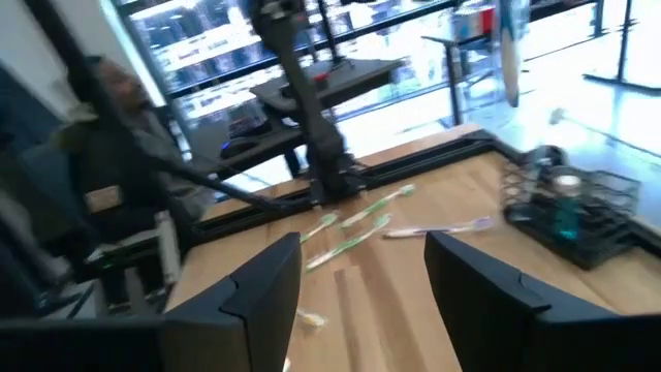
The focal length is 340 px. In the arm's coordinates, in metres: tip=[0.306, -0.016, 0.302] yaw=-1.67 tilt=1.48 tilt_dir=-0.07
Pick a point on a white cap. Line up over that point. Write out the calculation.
White cap: pixel (565, 182)
Spot straight below the gripper: below the picture
Error right in the picture ≈ 0.241 m
Error up in the picture ≈ 0.303 m
Picture right, in the arm's axes = (cos(yaw), sin(yaw)) = (cos(-1.67), sin(-1.67)) = (-0.099, -0.995)
Picture up, in the arm's axes = (-sin(yaw), cos(yaw)) = (0.995, -0.099)
Move = error right * picture right + error up * picture up = 0.241 * (-0.099, -0.995) + 0.303 * (0.995, -0.099) = (0.278, -0.270) m
New position = tip + move = (0.306, -0.016) + (0.278, -0.270) = (0.584, -0.286) m
Distance to move = sqrt(0.278^2 + (-0.270)^2) = 0.388 m
Lined up before the move (within 0.02 m)? 0.388 >= 0.02, so no
